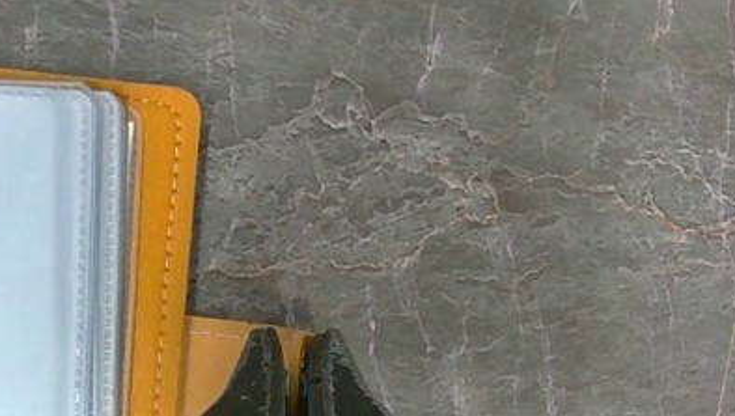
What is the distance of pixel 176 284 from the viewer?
0.486 feet

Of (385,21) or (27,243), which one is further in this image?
(385,21)

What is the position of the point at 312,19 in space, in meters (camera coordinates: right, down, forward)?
(-0.011, -0.037, 0.160)

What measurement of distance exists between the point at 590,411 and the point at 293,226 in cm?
7.9

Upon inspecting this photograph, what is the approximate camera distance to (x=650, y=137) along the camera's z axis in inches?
7.18

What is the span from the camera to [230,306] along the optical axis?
15.7 cm

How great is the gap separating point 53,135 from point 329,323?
64mm

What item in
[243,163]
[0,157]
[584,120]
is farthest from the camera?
[584,120]

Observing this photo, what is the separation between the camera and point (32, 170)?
137mm

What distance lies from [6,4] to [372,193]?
3.04 inches

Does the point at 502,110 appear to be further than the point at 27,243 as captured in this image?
Yes

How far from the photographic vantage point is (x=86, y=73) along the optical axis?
0.486ft

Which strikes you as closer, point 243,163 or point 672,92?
point 243,163

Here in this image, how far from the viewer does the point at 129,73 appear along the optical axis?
150 millimetres

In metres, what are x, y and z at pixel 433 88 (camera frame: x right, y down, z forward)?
(0.013, -0.024, 0.168)

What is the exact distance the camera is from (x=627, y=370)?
182 millimetres

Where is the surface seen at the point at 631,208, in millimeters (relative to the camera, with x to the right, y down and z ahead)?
(57, 0, 182)

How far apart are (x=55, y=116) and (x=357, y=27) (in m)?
0.06

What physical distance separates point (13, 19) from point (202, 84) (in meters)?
0.04

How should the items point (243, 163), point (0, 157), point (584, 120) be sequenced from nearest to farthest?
1. point (0, 157)
2. point (243, 163)
3. point (584, 120)

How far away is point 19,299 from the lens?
136 mm

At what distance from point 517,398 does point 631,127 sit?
2.51 inches

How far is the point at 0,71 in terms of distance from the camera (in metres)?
0.14
